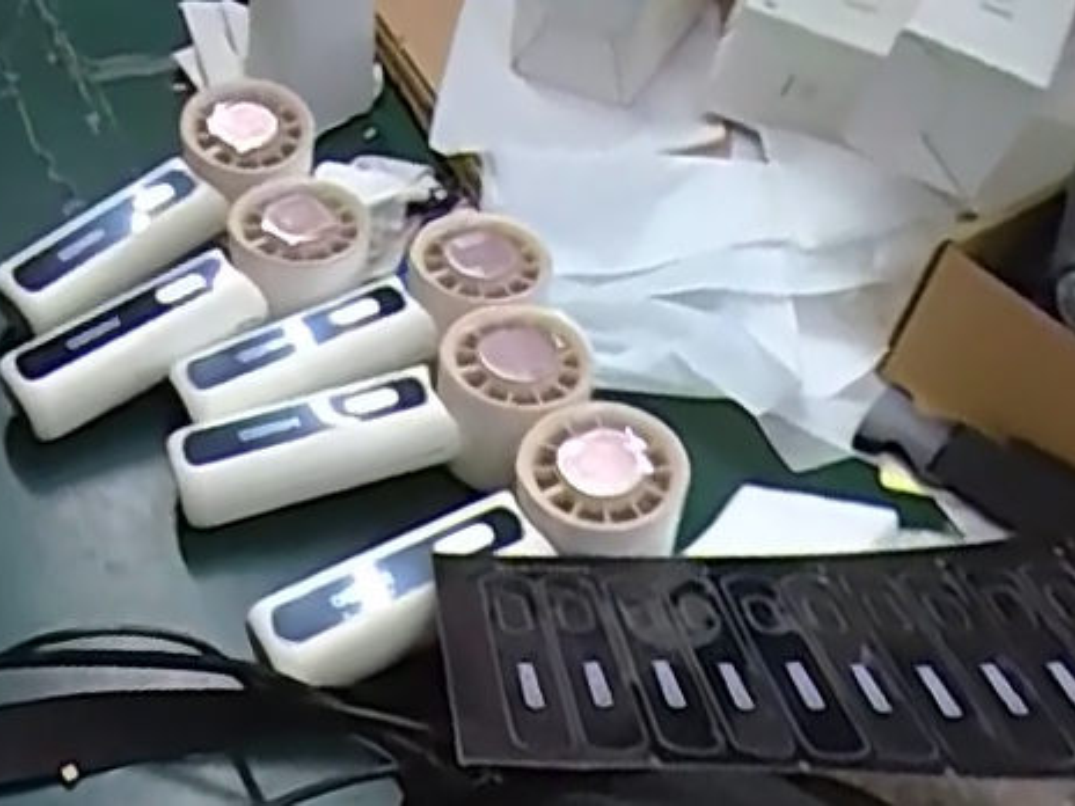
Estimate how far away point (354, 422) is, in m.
0.462
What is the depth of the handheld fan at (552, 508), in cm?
43.8
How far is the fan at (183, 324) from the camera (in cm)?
52.7
